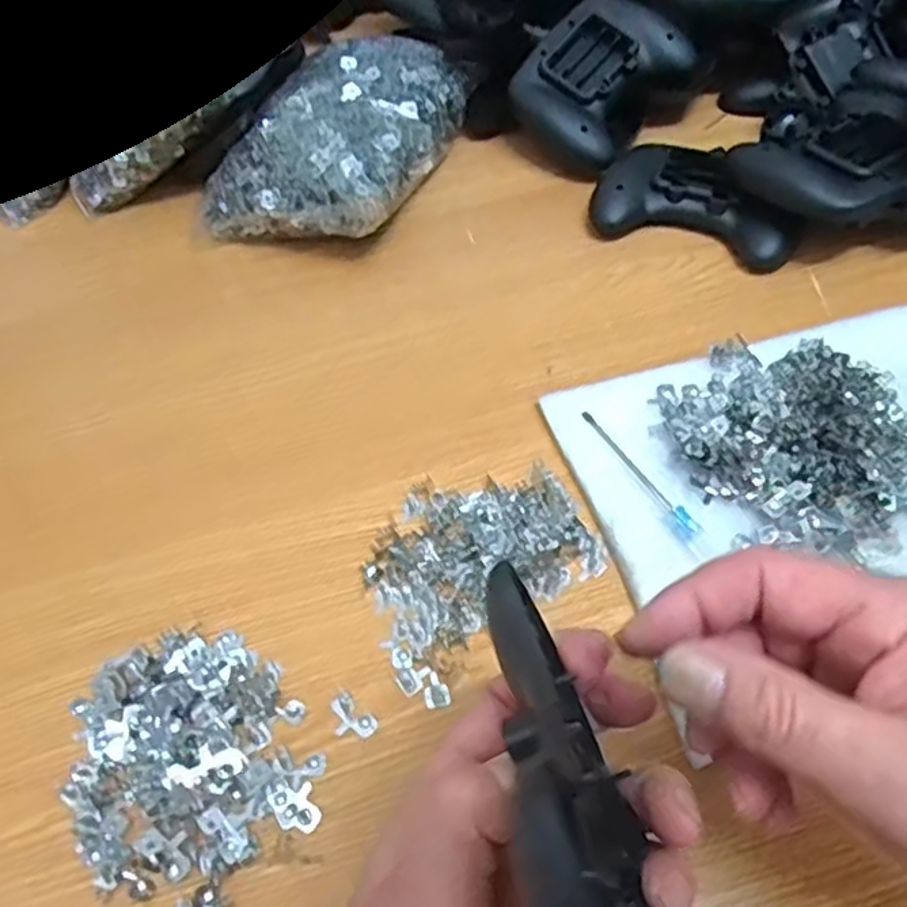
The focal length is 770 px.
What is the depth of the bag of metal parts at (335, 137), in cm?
50.9
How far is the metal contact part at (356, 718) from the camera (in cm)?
31.2
